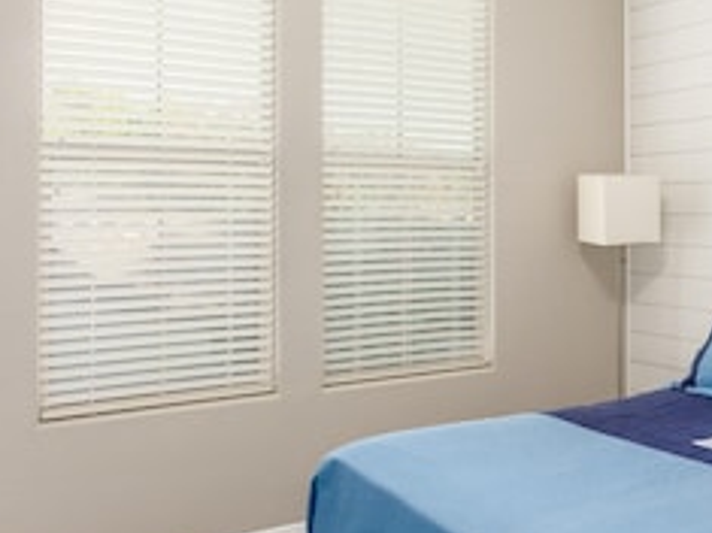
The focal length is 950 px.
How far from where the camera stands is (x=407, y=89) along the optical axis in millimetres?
4211

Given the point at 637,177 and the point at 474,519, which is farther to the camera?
the point at 637,177

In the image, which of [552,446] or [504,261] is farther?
[504,261]

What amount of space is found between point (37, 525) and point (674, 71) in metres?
3.24

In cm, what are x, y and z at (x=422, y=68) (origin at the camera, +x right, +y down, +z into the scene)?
(31, -89, 424)

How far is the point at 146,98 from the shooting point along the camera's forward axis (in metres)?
3.75

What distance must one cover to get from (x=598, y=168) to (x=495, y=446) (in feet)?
7.71

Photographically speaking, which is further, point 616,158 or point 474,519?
point 616,158

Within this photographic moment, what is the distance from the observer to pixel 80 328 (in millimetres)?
3735

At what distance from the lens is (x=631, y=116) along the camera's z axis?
4672 mm

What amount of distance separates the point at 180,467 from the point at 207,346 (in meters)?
0.46

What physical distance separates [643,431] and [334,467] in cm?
92

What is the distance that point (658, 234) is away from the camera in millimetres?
4375

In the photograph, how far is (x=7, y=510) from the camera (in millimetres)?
3643

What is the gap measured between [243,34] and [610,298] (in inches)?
86.3

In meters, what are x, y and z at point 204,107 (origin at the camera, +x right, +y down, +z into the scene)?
(-0.55, -0.62, 3.83)

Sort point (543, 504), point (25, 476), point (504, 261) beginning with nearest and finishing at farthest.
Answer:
point (543, 504) → point (25, 476) → point (504, 261)

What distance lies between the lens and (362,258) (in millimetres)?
4173

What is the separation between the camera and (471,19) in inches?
170

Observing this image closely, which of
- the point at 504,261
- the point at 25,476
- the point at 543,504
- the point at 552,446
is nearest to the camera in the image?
the point at 543,504

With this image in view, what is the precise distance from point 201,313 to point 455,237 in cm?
117

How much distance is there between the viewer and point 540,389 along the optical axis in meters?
4.54

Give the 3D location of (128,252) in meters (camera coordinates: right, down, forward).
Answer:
(-0.79, -0.06, 3.77)
